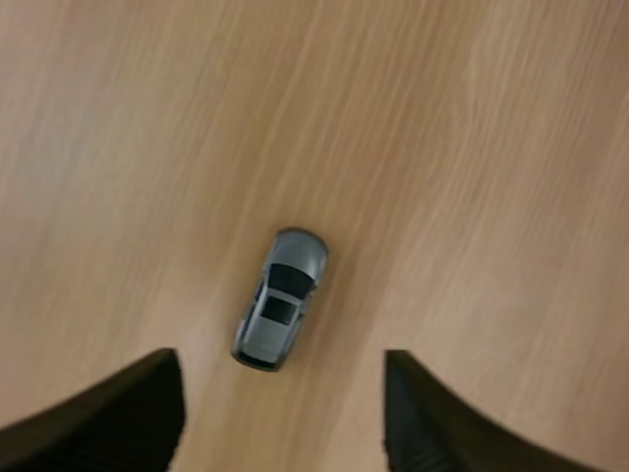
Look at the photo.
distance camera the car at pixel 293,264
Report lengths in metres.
Looks like 0.215 m.
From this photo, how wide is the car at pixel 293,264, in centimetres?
Somewhere near 2.4 cm.
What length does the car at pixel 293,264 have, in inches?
Roughly 2.7 in at its longest.
